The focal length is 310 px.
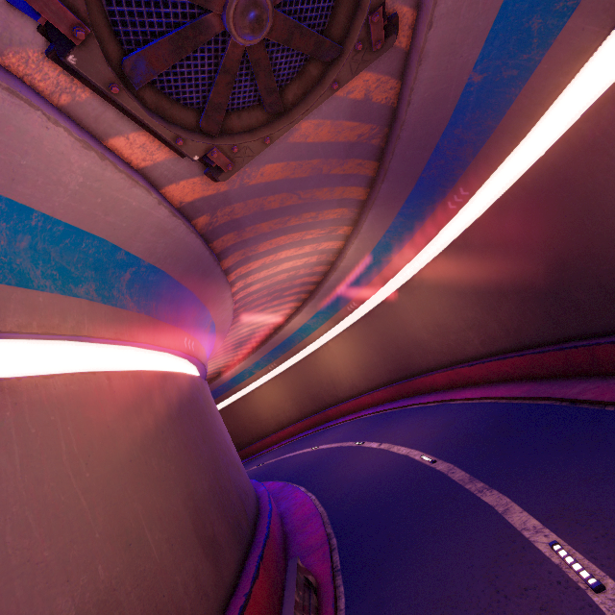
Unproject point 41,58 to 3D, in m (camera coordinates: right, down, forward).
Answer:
(-4.36, -4.10, 5.05)

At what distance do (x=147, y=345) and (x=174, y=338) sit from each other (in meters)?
1.74

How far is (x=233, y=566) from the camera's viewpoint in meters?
8.41

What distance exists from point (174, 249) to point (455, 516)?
11329 millimetres

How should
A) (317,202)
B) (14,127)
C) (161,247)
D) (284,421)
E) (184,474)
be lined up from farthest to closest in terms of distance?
1. (284,421)
2. (317,202)
3. (161,247)
4. (184,474)
5. (14,127)

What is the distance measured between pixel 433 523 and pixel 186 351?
10.4 meters

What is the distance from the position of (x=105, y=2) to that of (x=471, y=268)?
16.0 metres

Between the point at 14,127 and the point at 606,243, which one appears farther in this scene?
the point at 606,243

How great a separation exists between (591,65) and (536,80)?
1.12 metres

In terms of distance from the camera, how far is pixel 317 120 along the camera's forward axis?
977 cm

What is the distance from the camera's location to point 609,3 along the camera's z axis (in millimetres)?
6410

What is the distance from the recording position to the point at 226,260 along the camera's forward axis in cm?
1422

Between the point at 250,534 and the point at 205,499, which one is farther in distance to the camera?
the point at 250,534

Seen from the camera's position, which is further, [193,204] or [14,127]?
[193,204]

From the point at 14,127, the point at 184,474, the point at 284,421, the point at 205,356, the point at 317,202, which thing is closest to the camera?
the point at 14,127

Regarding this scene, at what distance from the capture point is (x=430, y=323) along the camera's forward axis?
67.8ft

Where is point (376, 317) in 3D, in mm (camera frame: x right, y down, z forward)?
(5729, 841, 25641)

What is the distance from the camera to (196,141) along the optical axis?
6934 mm

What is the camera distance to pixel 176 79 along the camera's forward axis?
620 centimetres

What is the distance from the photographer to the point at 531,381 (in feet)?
46.8

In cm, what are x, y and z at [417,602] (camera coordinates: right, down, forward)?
(233, 625, 652)

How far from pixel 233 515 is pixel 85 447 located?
5811 millimetres

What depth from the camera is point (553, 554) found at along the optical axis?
233 inches
